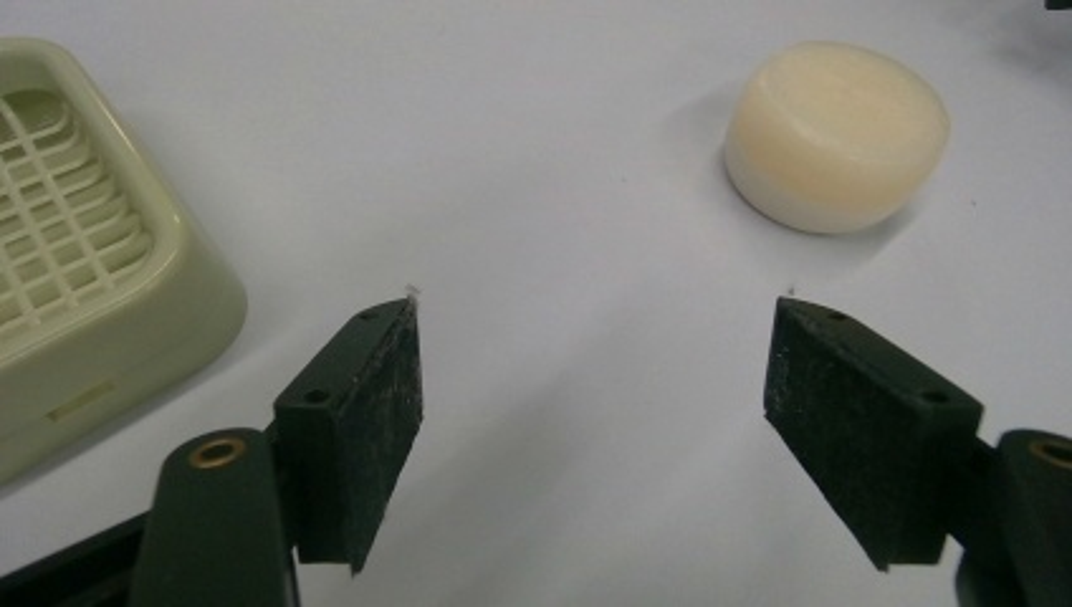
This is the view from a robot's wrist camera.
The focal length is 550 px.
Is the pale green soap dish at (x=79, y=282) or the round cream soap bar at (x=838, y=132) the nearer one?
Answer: The pale green soap dish
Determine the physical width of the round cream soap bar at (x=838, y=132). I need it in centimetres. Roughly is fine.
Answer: 6 centimetres
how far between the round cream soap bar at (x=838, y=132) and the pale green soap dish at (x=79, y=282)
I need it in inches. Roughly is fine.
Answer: 9 inches
